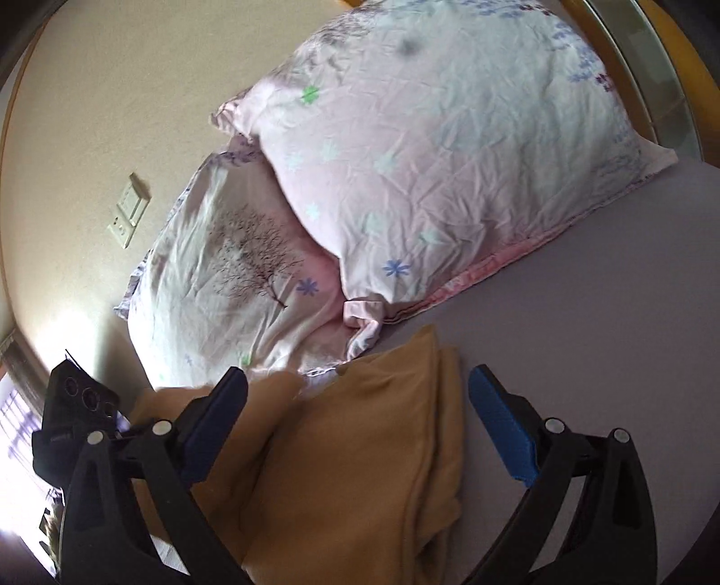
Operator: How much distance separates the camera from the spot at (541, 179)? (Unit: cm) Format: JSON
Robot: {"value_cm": 19.6}
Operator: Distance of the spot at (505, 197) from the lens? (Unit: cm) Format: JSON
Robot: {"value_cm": 21.3}
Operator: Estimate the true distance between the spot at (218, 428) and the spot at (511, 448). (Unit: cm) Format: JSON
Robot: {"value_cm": 9.9}
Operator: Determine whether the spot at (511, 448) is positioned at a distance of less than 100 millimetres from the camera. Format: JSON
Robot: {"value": true}
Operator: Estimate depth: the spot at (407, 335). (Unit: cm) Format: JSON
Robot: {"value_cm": 30.2}
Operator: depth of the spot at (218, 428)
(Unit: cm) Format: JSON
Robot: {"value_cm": 7.9}
